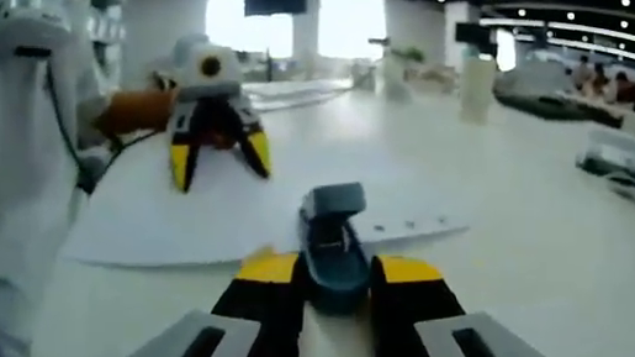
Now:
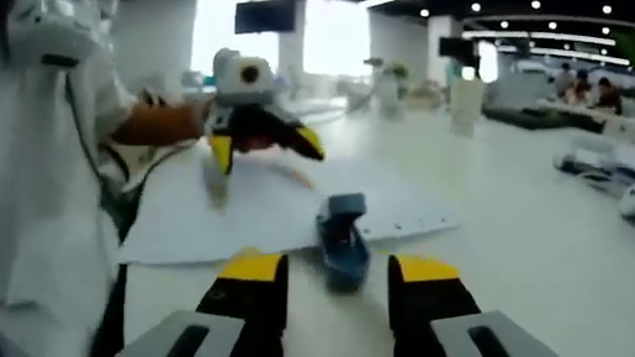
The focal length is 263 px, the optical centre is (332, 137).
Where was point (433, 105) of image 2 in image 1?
[445, 90]
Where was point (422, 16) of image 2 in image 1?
[438, 2]
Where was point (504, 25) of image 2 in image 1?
[522, 13]
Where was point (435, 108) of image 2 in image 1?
[447, 92]
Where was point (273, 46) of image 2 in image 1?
[286, 29]
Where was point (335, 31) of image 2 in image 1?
[350, 15]
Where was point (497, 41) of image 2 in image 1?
[515, 29]
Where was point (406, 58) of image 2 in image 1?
[423, 43]
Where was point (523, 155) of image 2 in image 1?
[540, 148]
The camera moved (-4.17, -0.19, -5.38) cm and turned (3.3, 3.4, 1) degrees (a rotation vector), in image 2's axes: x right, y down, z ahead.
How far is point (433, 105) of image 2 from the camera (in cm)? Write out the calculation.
In image 1: (445, 90)
Lens distortion: too large to triangulate
Depth by eye ≈ 99.4 cm
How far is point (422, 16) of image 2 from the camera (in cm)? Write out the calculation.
In image 1: (438, 2)
Lens distortion: too large to triangulate
Depth by eye ≈ 590.7 cm
